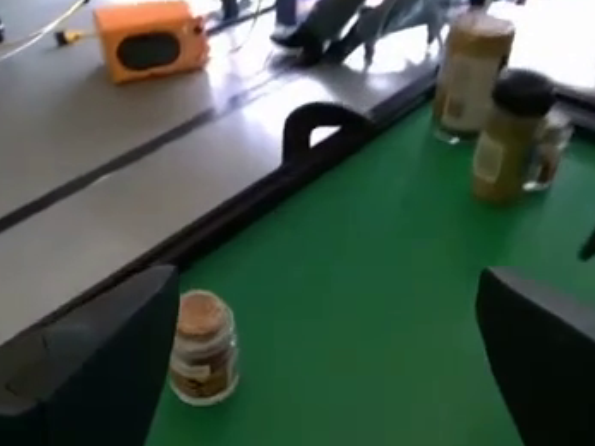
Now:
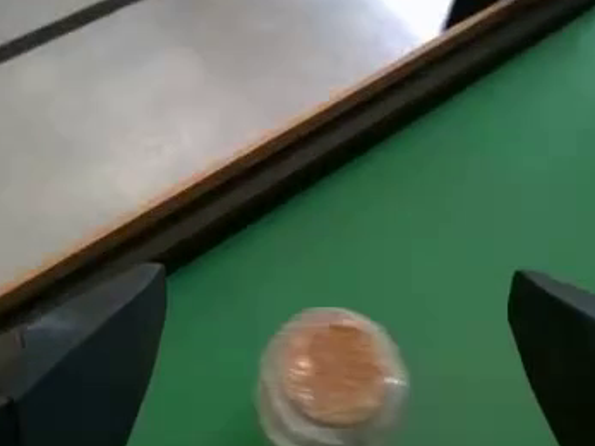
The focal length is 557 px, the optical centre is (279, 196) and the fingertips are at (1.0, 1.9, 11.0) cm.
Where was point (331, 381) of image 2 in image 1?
[194, 315]
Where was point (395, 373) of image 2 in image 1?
[226, 311]
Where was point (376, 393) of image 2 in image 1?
[216, 317]
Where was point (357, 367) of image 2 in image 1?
[206, 308]
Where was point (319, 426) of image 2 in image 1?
[192, 340]
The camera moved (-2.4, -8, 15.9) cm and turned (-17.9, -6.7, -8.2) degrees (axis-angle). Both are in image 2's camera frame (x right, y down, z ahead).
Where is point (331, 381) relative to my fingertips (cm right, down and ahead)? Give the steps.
In image 1: (194, 315)
Lens distortion: small
Without the rotation = (194, 315) rotated by (17.9, 6.7, 8.2) degrees = (258, 131)
Disparity in y = 131 - 381 = -250 px
Pixels from centre = 131 - 196 = -65 px
Depth = (focal length · move down - pixels from centre · move ahead) / disparity = (557 · (-8) - (-65) · 15.9) / (-250) = (-4456 - (-1033.5)) / (-250) = -3422.5 / (-250) = 13.7 cm
Right of the camera = (x - centre x) · depth / focal length = (331 - 279) · 13.7 / 557 = 1.3 cm
Down from the camera = (y - centre y) · depth / focal length = (381 - 196) · 13.7 / 557 = 4.6 cm
From the fingertips = (right, down, depth) - fingertips = (1.3, 4.6, 13.7) - (1.0, 1.9, 11.0) = (0.3, 2.7, 2.7) cm
Would closing now pinch that exact spot? no
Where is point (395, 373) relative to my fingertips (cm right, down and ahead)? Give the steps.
In image 1: (226, 311)
Lens distortion: small
Without the rotation = (226, 311) rotated by (17.9, 6.7, 8.2) degrees = (289, 131)
Disparity in y = 131 - 373 = -242 px
Pixels from centre = 131 - 196 = -65 px
Depth = (focal length · move down - pixels from centre · move ahead) / disparity = (557 · (-8) - (-65) · 15.9) / (-242) = (-4456 - (-1033.5)) / (-242) = -3422.5 / (-242) = 14.1 cm
Right of the camera = (x - centre x) · depth / focal length = (395 - 279) · 14.1 / 557 = 2.9 cm
Down from the camera = (y - centre y) · depth / focal length = (373 - 196) · 14.1 / 557 = 4.5 cm
From the fingertips = (right, down, depth) - fingertips = (2.9, 4.5, 14.1) - (1.0, 1.9, 11.0) = (1.9, 2.6, 3.1) cm
Would closing now pinch that exact spot? no
